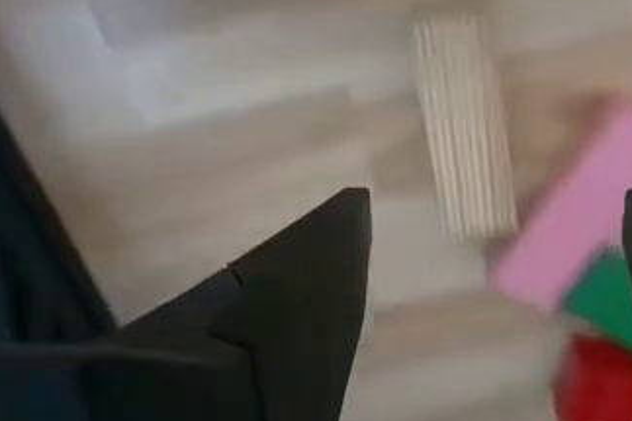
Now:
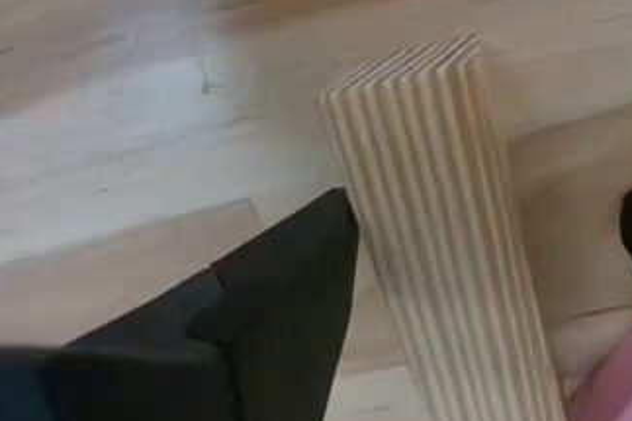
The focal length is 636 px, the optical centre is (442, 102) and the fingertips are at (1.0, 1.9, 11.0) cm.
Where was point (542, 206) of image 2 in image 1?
[514, 96]
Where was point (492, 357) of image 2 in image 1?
[484, 174]
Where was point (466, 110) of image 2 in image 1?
[482, 41]
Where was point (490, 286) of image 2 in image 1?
[485, 145]
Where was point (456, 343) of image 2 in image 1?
[463, 172]
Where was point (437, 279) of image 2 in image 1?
[457, 138]
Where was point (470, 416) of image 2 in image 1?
[464, 209]
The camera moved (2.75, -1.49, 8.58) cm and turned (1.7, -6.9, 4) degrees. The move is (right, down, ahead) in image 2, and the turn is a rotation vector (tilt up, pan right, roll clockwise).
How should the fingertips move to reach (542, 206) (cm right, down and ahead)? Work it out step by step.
Match in image 1: (514, 96)
Lens distortion: small
With the camera's turn undone = (514, 96) rotated by (-1.7, 6.9, -4) degrees = (593, 107)
Shift in y = 107 - 206 = -99 px
Pixels from centre = 107 - 102 = 5 px
Depth = (focal length * move down - pixels from centre * move ahead) / shift = (636 * (-1.49) - 5 * 8.58) / (-99) = (-947.64 - 42.9) / (-99) = -990.54 / (-99) = 10.0 cm
Right of the camera = (x - centre x) * depth / focal length = (542 - 442) * 10.0 / 636 = 1.6 cm
Down from the camera = (y - centre y) * depth / focal length = (206 - 102) * 10.0 / 636 = 1.6 cm
Offset = (right, down, depth) - fingertips = (1.6, 1.6, 10.0) - (1.0, 1.9, 11.0) = (0.6, -0.3, -1.0) cm
Would closing now pinch that exact spot? yes
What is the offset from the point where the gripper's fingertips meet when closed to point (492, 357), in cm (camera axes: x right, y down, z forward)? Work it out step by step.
Match in image 1: (484, 174)
Lens distortion: small
With the camera's turn undone = (484, 174) rotated by (-1.7, 6.9, -4) degrees = (568, 189)
Shift in y = 189 - 357 = -168 px
Pixels from centre = 189 - 102 = 87 px
Depth = (focal length * move down - pixels from centre * move ahead) / shift = (636 * (-1.49) - 87 * 8.58) / (-168) = (-947.64 - 746.46) / (-168) = -1694.1 / (-168) = 10.1 cm
Right of the camera = (x - centre x) * depth / focal length = (492 - 442) * 10.1 / 636 = 0.8 cm
Down from the camera = (y - centre y) * depth / focal length = (357 - 102) * 10.1 / 636 = 4.0 cm
Offset = (right, down, depth) - fingertips = (0.8, 4.0, 10.1) - (1.0, 1.9, 11.0) = (-0.2, 2.1, -0.9) cm
Would closing now pinch that exact spot? maybe
